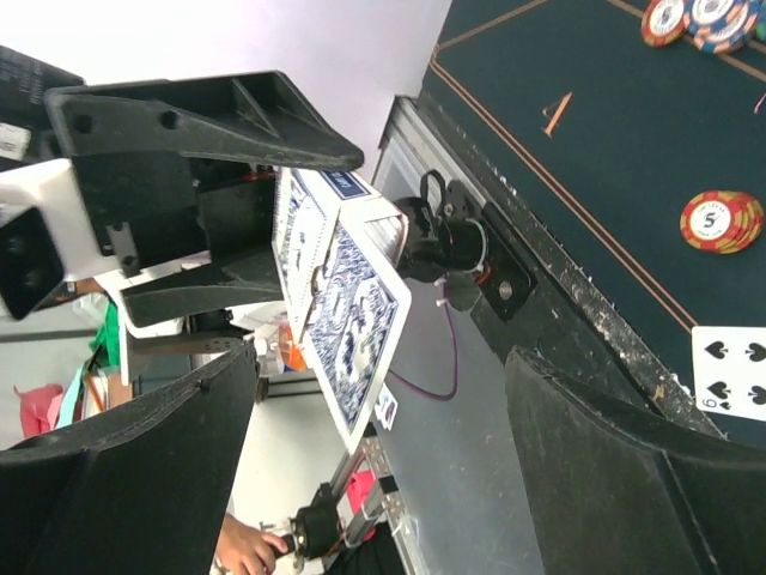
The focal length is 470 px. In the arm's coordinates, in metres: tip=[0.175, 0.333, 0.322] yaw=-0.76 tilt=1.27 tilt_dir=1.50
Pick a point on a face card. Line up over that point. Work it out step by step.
Face card: at (727, 353)
Going straight down, the gripper lands at: (378, 354)
Offset right in the image ≈ -0.055 m, after correcting for the viewing angle (in raw pixels, the point is right of the landing spot)
Offset up in the image ≈ -0.029 m
Image right, in the arm's axes = (cos(yaw), sin(yaw)) = (cos(-0.76), sin(-0.76)) = (0.725, -0.689)
Image up, in the arm's axes = (-sin(yaw), cos(yaw)) = (0.689, 0.725)
Move = offset right * image right + offset up * image up = -0.055 * (0.725, -0.689) + (-0.029) * (0.689, 0.725) = (-0.060, 0.017) m
Target = tip + move = (0.175, 0.333) + (-0.060, 0.017) = (0.115, 0.350) m
Length of the move = sqrt((-0.060)^2 + 0.017^2) = 0.062 m
Lined up before moving (within 0.02 m)? 0.062 >= 0.02, so no
